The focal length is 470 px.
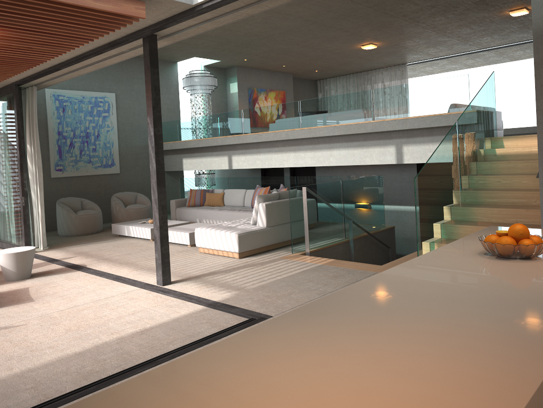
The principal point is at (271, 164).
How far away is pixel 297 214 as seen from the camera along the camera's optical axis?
7.02 m

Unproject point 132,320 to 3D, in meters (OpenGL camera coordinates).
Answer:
(-1.31, -1.46, -4.42)

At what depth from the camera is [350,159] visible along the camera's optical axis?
8806mm

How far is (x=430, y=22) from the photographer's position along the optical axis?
1066cm

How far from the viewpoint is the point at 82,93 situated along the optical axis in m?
11.4

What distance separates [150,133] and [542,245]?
171 inches

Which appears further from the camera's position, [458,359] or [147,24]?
[147,24]

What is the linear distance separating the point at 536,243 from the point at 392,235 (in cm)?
678

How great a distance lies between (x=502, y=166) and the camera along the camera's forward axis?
251 inches

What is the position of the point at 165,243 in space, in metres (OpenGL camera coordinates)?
(-1.25, -0.92, -5.53)

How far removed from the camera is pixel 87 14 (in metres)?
4.08

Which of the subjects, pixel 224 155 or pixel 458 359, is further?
pixel 224 155

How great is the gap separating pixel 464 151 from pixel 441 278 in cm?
477

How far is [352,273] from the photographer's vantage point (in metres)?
5.61

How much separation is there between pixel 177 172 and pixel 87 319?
9.01 meters

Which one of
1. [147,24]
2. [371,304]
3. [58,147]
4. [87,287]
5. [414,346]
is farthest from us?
[58,147]

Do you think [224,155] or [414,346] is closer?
[414,346]

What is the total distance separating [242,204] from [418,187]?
5417 millimetres

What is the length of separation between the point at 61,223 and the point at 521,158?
28.5 feet

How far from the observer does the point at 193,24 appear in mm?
5179

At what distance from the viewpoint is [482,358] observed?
3.94 ft

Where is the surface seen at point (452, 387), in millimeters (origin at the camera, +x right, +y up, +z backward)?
(411, -506, -1066)

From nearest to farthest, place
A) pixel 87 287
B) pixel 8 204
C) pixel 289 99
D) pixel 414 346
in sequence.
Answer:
pixel 414 346
pixel 87 287
pixel 8 204
pixel 289 99
